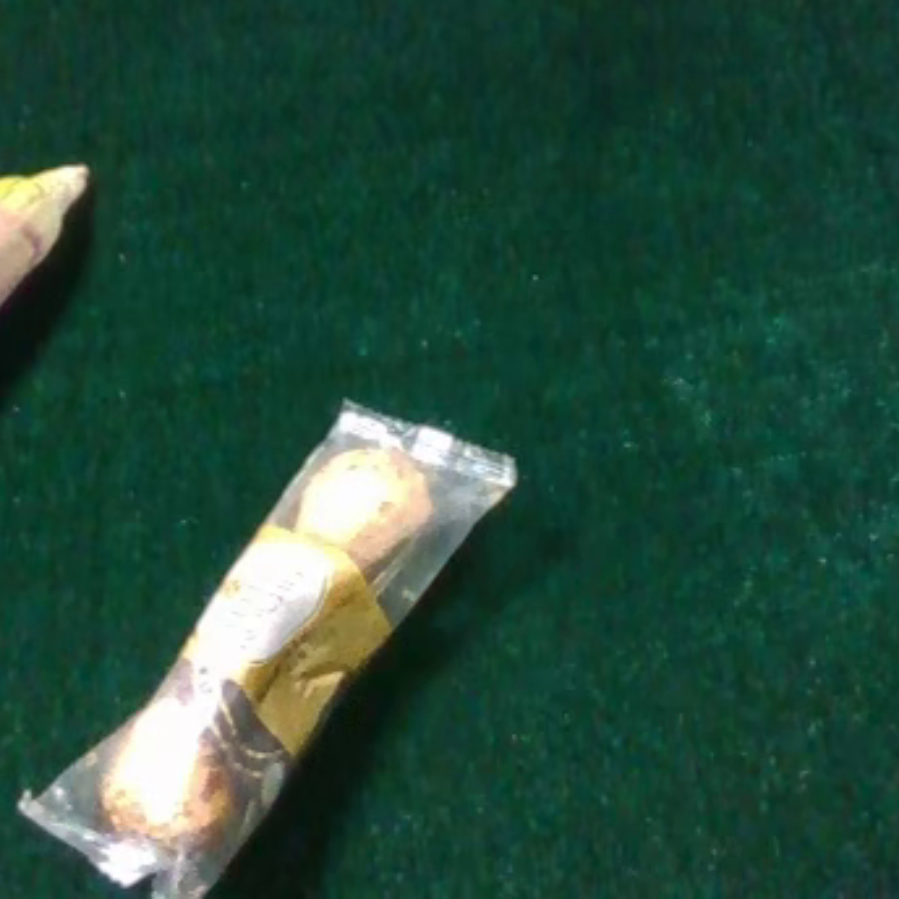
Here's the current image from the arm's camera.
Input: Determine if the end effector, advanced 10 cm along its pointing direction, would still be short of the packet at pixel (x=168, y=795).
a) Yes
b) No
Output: a
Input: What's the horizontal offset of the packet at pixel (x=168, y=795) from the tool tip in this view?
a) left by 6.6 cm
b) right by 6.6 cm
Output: a
